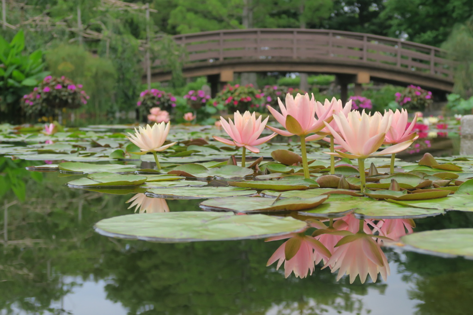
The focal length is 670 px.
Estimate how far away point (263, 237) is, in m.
0.859
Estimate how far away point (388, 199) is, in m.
1.069
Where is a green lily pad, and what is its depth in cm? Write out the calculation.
Position in the image: (196, 226)
Edges: (96, 228), (306, 226)
Span in the image = sqrt((306 - 96)**2 + (228 - 226)**2) = 210 px
Real span ~ 27.5 cm
Depth = focal length * real span / span in the image = 670 * 27.5 / 210 = 87.7 cm
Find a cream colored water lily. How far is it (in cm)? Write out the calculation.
Position in the image: (363, 137)
Edges: (327, 127), (410, 143)
Span in the image = sqrt((410 - 327)**2 + (143 - 127)**2) = 85 px
Real span ~ 12.9 cm
Depth = focal length * real span / span in the image = 670 * 12.9 / 85 = 101.7 cm
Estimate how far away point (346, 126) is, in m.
1.003
